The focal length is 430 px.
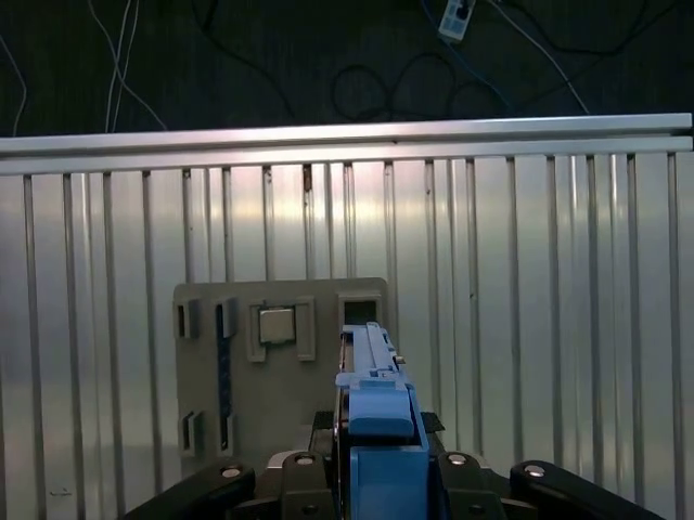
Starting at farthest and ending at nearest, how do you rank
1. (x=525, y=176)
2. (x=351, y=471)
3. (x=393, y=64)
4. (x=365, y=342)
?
1. (x=393, y=64)
2. (x=525, y=176)
3. (x=365, y=342)
4. (x=351, y=471)

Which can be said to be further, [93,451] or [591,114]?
[591,114]

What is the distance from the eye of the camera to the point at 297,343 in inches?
16.05

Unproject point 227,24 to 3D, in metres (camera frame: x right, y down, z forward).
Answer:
(-0.350, -0.718, 1.262)

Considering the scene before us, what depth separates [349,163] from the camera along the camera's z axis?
0.423 m

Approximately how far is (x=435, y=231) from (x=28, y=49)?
1.484 meters

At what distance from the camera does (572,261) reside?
42.1 centimetres

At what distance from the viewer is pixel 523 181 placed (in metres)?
0.421

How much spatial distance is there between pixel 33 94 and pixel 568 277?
153.9 cm

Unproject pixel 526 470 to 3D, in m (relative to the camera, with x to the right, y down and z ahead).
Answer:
(0.047, 0.053, 0.110)

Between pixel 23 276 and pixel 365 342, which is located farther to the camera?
pixel 23 276

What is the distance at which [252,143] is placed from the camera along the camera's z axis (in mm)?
422

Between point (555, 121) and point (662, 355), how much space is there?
0.835 ft

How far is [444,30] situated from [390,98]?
24.5cm

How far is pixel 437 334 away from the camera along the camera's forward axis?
16.69 inches

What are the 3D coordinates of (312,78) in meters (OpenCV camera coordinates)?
(-0.095, -0.554, 1.261)

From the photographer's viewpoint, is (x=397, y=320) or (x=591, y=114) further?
(x=591, y=114)

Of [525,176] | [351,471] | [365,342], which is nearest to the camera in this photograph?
[351,471]

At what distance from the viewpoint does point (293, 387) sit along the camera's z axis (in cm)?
41.4

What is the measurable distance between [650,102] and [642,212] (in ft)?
3.744

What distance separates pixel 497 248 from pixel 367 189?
141mm

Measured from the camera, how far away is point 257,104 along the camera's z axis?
126.5 centimetres

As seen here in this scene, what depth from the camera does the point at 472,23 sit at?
1256 millimetres
